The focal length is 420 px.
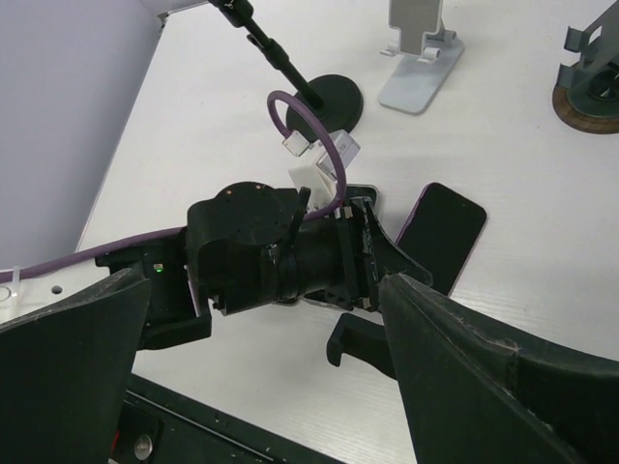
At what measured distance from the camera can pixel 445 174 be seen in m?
0.487

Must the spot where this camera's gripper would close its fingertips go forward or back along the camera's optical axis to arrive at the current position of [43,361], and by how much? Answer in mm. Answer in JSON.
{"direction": "back", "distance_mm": 73}

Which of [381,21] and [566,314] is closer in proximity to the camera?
[566,314]

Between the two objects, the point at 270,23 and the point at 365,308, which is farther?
the point at 270,23

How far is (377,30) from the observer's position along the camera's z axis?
1.977 feet

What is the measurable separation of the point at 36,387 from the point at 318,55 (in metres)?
0.638

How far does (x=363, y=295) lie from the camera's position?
35.5 centimetres

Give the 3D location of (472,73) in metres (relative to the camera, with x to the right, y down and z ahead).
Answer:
(0.193, -0.189, 0.515)

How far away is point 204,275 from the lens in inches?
11.23

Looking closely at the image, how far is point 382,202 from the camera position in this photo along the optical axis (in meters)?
0.508

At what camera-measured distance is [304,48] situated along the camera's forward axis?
0.654 metres

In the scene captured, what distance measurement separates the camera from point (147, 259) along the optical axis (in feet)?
0.988

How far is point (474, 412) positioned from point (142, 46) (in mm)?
1006

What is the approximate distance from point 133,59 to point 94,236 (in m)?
0.413

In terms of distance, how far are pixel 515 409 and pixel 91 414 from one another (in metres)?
0.093

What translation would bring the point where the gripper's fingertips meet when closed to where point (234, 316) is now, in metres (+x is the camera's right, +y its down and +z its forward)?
(-0.082, 0.093, 0.392)

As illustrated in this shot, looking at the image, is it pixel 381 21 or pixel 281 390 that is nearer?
pixel 281 390

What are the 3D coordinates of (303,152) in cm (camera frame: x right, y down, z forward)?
(-0.7, -7.1, 37.4)

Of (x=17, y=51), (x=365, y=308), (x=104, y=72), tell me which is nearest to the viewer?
(x=365, y=308)

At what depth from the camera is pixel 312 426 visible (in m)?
0.452

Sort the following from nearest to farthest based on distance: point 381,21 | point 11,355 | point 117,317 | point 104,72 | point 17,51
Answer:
point 11,355 < point 117,317 < point 381,21 < point 17,51 < point 104,72

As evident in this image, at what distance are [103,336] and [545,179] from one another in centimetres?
45.2

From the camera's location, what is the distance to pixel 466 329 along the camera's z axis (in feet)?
0.315

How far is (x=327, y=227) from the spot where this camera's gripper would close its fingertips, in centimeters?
20.3

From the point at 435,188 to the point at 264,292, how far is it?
24.9 cm

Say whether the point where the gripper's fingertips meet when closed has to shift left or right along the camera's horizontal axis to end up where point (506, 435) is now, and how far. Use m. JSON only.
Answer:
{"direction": "right", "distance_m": 0.051}

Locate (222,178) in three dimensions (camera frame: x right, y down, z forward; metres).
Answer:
(-0.134, -0.083, 0.634)
